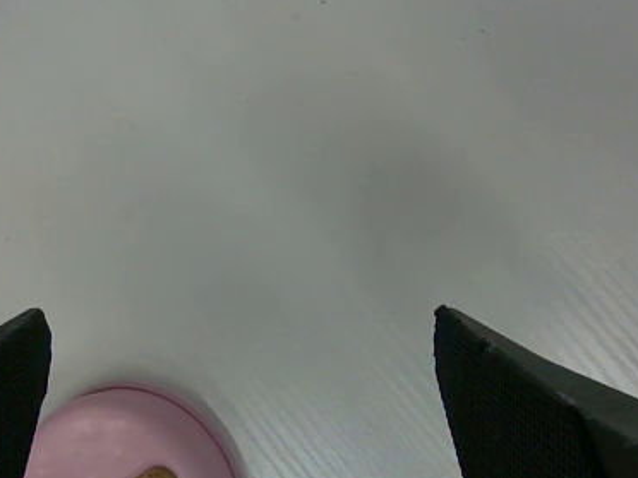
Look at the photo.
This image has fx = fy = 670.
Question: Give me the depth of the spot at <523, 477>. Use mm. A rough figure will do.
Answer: 106 millimeters

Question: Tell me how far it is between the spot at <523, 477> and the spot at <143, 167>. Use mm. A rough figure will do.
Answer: 229 millimeters

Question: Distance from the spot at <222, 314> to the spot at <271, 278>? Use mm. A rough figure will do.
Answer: 27 millimeters

